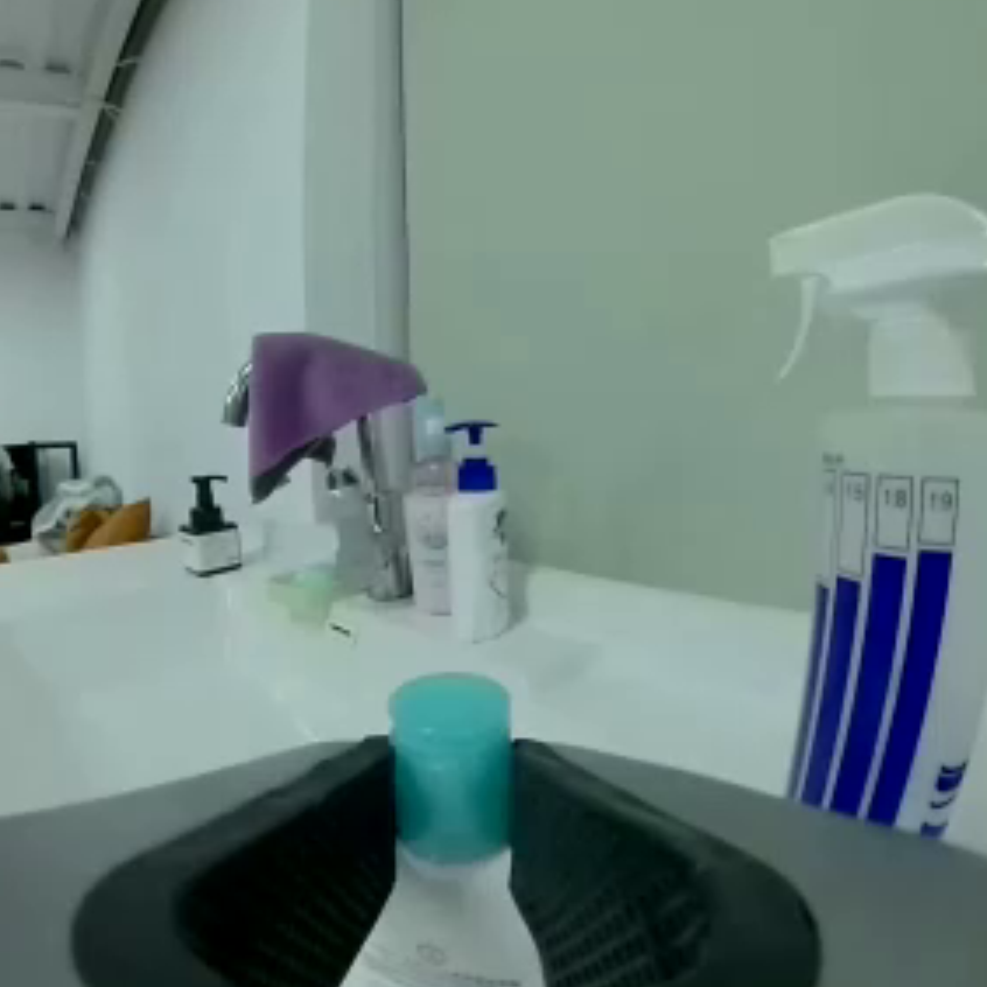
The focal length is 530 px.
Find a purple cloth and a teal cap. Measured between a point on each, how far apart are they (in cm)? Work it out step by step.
Purple cloth: pixel (313, 386), depth ≈ 45.8 cm
Teal cap: pixel (453, 722), depth ≈ 10.0 cm
Gap across the image ≈ 18.8 cm
Depth gap = 45.8 - 10.0 = 35.8 cm
Total distance = sqrt(gap across the image^2 + depth gap^2) = sqrt(18.8^2 + 35.8^2) = 40.4 cm
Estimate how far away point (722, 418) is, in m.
0.517
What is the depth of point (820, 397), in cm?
44.4
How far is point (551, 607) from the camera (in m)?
0.427
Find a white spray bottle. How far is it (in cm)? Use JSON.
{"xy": [918, 474], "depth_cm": 11.3}
